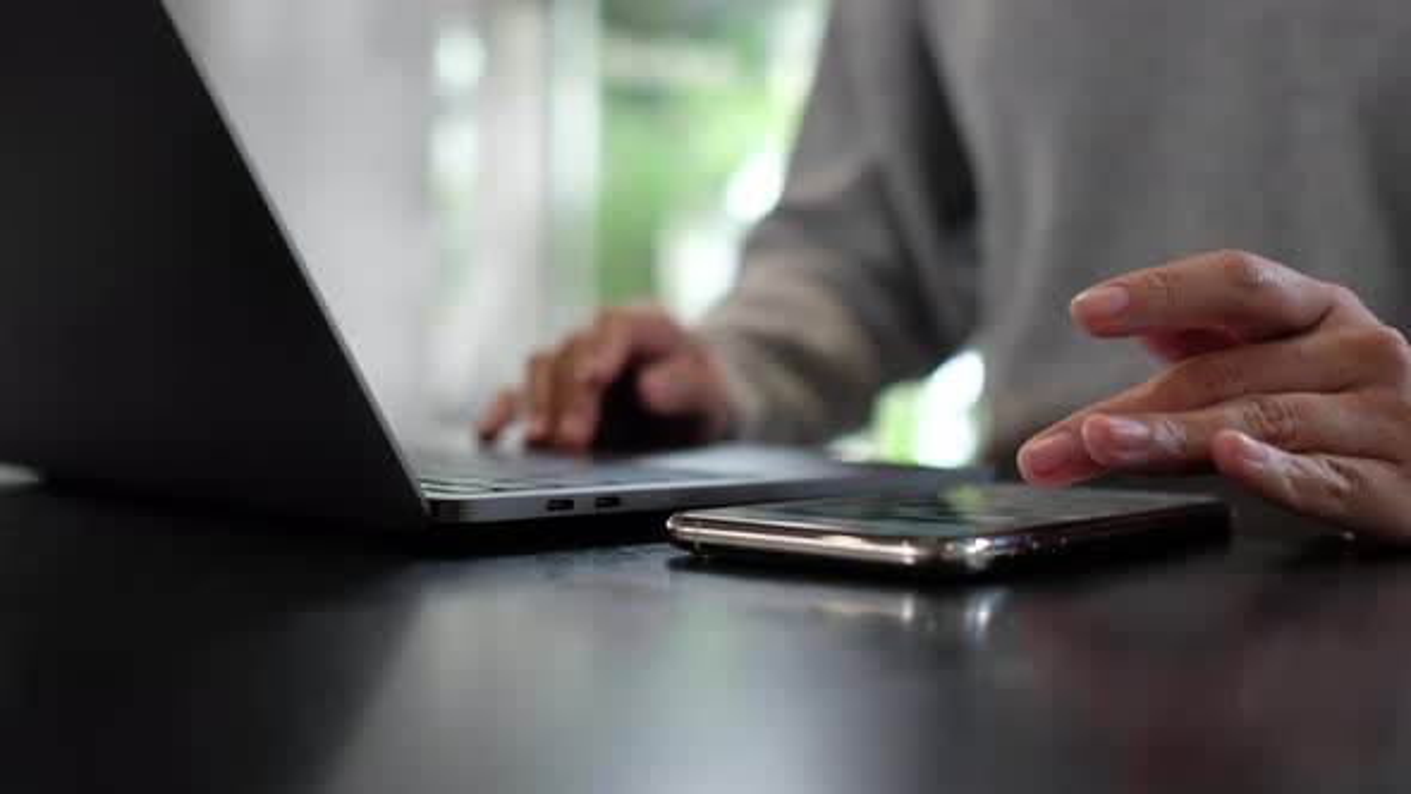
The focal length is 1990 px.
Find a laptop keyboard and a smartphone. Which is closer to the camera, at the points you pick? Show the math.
Laptop keyboard: pixel (536, 474), depth ~ 63.2 cm
Smartphone: pixel (950, 527), depth ~ 49.5 cm
Depths: 49.5 < 63.2
Closer: smartphone
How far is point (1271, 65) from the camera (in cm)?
88.0
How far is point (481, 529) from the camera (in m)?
0.536
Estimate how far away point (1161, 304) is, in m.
0.547
